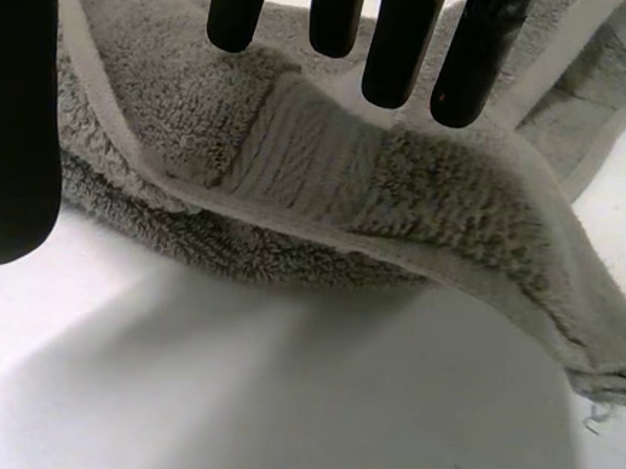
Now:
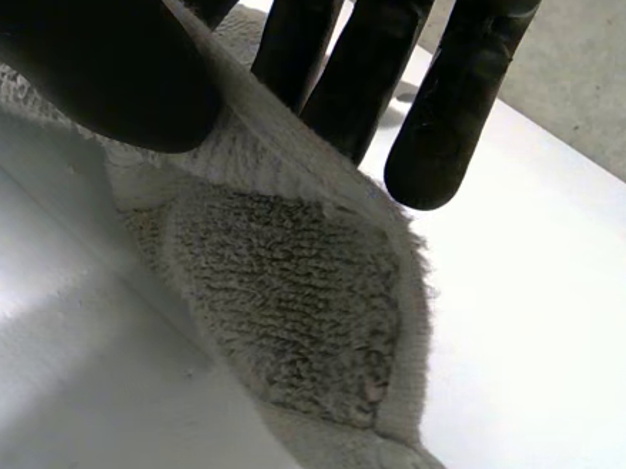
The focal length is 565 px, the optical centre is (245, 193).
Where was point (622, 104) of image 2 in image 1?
out of view
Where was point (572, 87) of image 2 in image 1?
out of view
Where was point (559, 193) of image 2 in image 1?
out of view
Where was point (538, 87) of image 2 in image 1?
out of view
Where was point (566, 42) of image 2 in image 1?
out of view
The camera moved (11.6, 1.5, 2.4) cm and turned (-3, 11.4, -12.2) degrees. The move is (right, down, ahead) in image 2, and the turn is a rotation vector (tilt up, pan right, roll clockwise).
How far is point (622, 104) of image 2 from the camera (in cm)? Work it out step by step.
In image 1: out of view, so can't triangulate
Depth by eye: about 56.0 cm
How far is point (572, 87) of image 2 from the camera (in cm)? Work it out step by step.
In image 1: out of view, so can't triangulate
Depth by eye: about 57.8 cm
